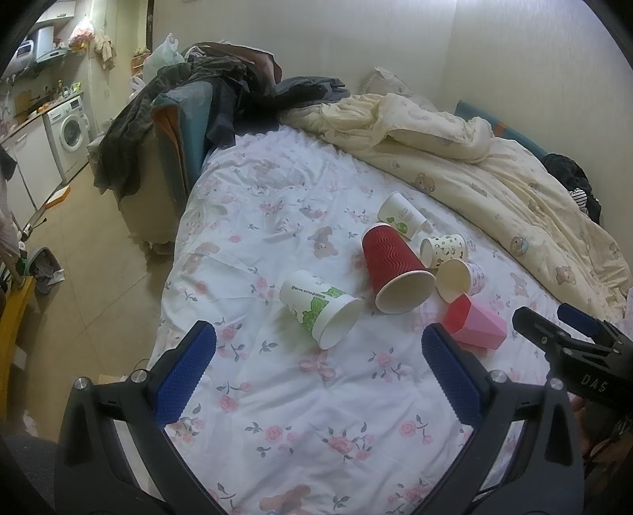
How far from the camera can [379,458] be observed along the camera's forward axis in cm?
18.2

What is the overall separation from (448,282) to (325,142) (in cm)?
58.7

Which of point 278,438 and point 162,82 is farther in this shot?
point 162,82

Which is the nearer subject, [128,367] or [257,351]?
[257,351]

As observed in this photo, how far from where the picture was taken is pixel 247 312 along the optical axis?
0.943ft

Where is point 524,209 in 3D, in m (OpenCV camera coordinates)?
(0.596, -0.130, 0.506)

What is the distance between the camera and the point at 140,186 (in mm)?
636

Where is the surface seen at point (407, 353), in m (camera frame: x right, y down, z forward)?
(0.116, 0.129, 0.285)

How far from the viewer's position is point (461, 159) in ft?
1.984

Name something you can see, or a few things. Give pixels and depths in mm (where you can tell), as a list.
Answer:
- pink faceted cup (475, 323): 266 mm
- floral bed sheet (317, 396): 235 mm
- washing machine (73, 127)
- red ribbed cup (396, 273): 291 mm
- tiled floor (79, 258)
- chair (190, 119): 397 mm

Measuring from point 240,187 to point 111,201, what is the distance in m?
1.379

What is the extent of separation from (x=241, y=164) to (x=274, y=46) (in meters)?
1.208

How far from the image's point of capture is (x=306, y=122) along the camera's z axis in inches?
30.46

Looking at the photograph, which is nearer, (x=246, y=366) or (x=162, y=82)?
(x=246, y=366)

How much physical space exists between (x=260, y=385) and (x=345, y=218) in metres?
0.336

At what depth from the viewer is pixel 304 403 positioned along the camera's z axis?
227 millimetres

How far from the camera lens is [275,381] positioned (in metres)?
0.239

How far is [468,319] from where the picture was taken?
0.267 meters
